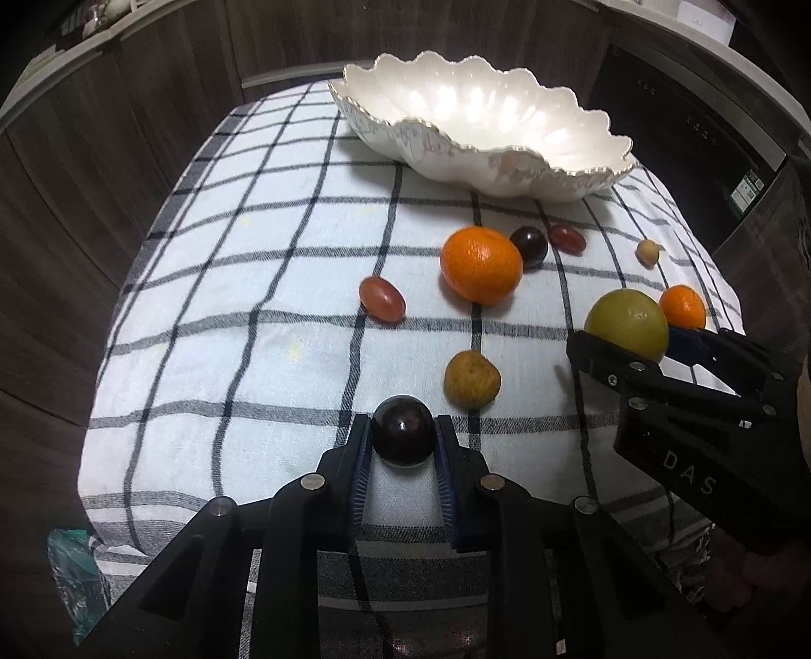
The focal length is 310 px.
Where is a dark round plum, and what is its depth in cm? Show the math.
Pixel: (403, 430)
Opposite edges: (400, 395), (406, 467)
Apparent size = √((406 - 400)² + (467 - 395)²) = 72 px
Real size ≈ 2.7 cm
Depth = focal length · real size / apparent size = 310 · 2.7 / 72 = 11.6 cm
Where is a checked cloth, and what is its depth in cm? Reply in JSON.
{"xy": [254, 284], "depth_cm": 17.2}
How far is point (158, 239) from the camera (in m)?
0.185
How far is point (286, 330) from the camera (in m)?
0.159
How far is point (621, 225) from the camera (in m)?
0.221
